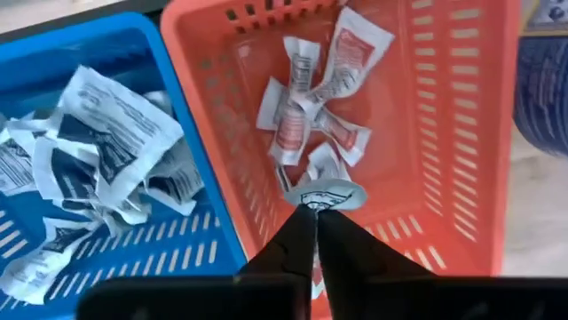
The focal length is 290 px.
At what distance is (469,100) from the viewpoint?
11.9cm

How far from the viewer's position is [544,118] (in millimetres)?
126

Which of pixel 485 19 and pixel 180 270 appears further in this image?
pixel 180 270

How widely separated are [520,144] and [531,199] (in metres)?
0.043

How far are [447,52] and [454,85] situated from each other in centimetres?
1.5

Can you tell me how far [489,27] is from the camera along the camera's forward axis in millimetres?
99

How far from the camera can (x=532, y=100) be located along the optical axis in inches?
5.05

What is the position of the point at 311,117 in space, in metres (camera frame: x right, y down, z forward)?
(0.012, -0.023, 0.145)

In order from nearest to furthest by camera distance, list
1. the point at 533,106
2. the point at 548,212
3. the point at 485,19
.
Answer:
the point at 485,19
the point at 533,106
the point at 548,212

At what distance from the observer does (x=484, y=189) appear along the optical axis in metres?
0.123

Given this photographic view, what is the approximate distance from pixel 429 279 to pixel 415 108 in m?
0.135

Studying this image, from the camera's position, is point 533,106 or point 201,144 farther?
point 533,106

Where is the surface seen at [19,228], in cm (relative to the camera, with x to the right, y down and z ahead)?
(-15.6, 3.8, 16.6)

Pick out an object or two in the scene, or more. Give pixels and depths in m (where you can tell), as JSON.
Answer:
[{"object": "packet", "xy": [321, 196]}, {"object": "orange bin", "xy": [461, 133], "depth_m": 0.129}]

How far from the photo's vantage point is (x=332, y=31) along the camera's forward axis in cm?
13.7

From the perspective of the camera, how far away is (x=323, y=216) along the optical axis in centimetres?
9.3

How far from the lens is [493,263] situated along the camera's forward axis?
0.426 ft
